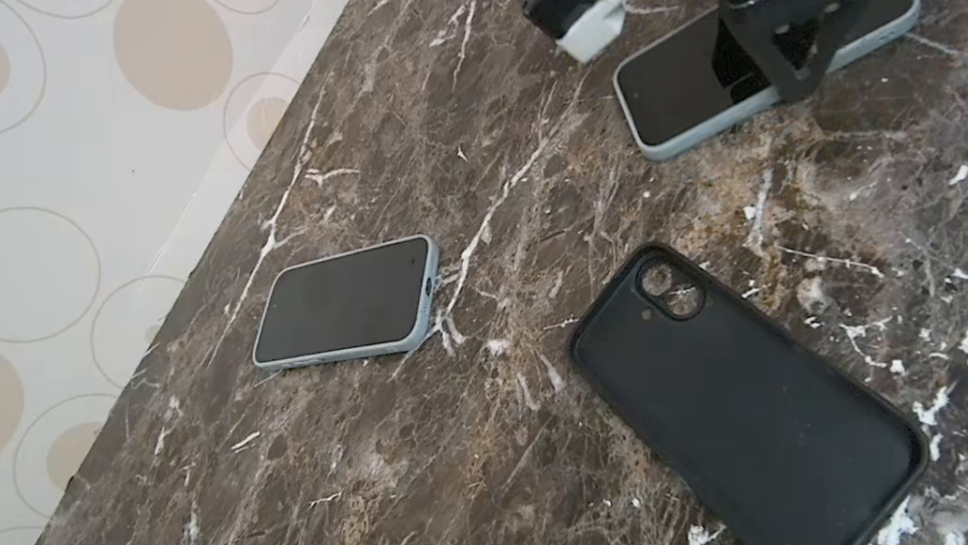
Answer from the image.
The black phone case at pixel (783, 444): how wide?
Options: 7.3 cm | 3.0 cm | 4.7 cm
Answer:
7.3 cm
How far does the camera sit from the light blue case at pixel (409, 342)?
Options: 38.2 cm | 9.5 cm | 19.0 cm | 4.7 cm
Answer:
38.2 cm
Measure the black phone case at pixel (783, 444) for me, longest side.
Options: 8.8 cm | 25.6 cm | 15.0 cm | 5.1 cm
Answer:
15.0 cm
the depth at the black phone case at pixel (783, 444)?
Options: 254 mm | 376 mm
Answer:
254 mm
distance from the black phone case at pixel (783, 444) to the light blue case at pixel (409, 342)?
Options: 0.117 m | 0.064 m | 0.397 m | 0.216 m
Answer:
0.216 m
